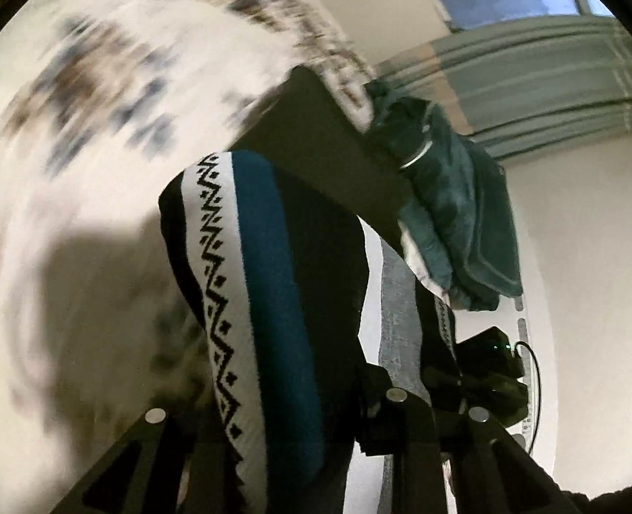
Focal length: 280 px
Work out how far the dark folded garment @ (312, 134) is from the small knitted garment @ (276, 279).
Options: 13 centimeters | 6 centimeters | 27 centimeters

27 centimeters

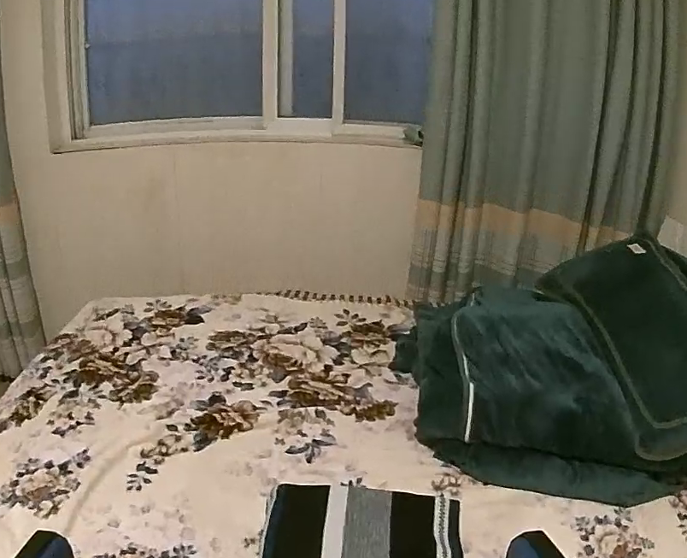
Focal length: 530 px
Work out how far the folded dark green blanket @ (583, 383) is from the floral bed cover @ (198, 451).
Options: 80 centimeters | 48 centimeters

80 centimeters

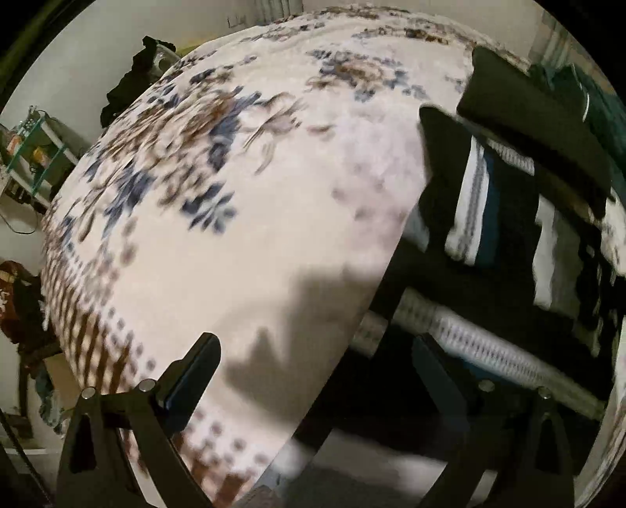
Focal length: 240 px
Work out how far the point at (312, 340) is from the bedspread @ (243, 242).
Options: 4 centimeters | 10 centimeters | 6 centimeters

10 centimeters

